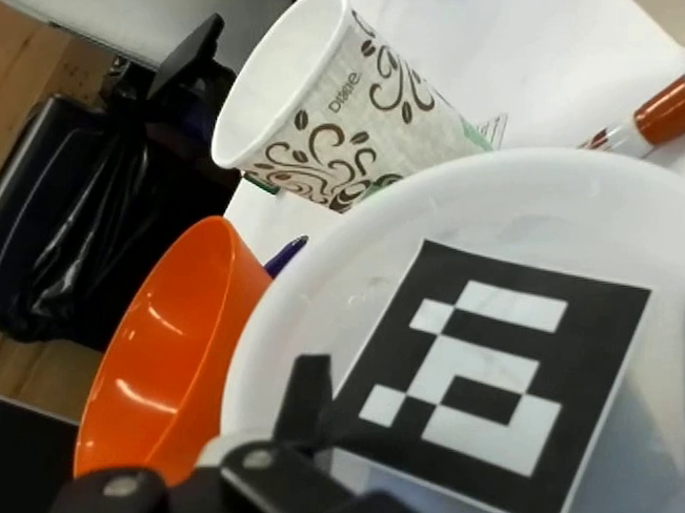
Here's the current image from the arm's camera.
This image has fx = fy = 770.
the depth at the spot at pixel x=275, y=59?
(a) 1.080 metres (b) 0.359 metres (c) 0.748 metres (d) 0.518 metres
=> b
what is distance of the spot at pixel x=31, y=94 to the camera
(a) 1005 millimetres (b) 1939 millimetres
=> b
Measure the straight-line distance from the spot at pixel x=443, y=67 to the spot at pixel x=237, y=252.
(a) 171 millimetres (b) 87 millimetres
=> a
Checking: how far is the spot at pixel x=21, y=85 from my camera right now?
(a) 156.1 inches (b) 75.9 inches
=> b
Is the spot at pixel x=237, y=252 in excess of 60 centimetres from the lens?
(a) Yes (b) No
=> b
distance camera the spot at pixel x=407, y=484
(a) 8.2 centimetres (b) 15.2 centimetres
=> b
